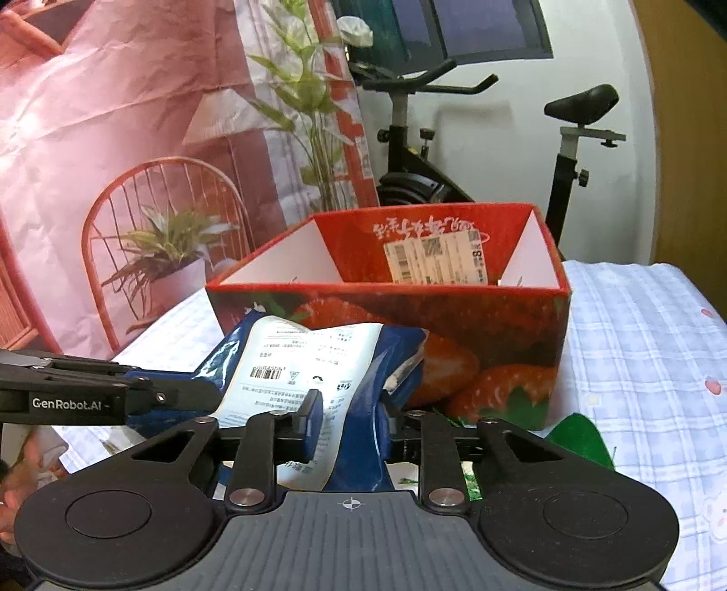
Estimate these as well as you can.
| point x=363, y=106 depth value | 114.2 centimetres. |
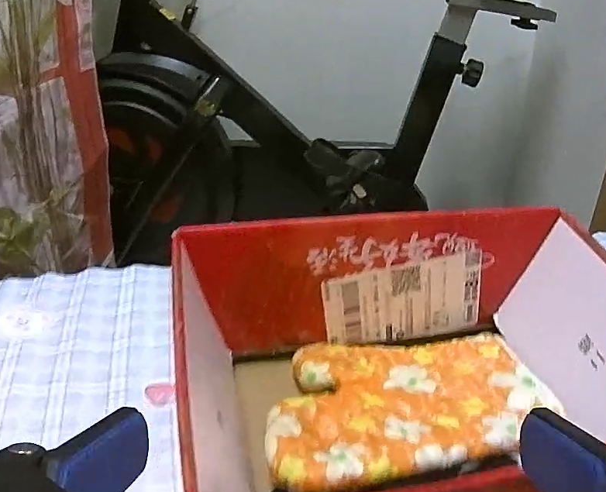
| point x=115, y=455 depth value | 11.2 centimetres. |
